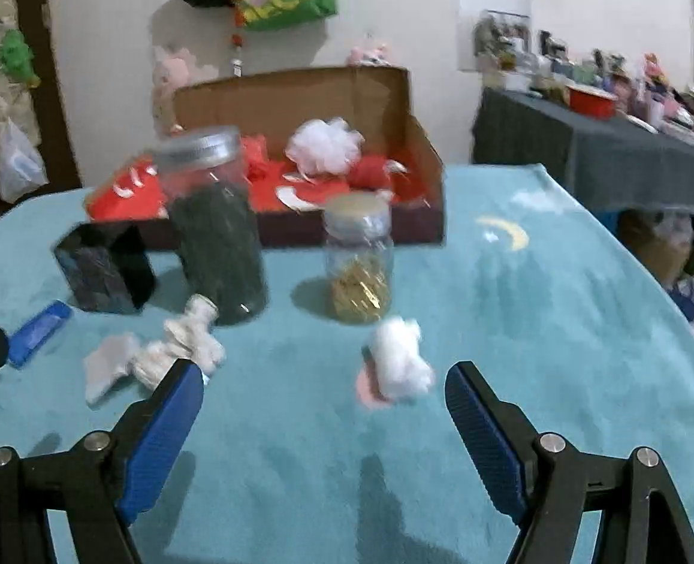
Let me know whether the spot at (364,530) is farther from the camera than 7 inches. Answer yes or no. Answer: No
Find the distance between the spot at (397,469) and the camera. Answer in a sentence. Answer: Relative to the camera, the spot at (397,469) sits at a depth of 6 inches.
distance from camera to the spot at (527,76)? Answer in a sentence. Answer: The range from the camera to the spot at (527,76) is 42 inches.
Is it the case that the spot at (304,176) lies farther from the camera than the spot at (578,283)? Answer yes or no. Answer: Yes
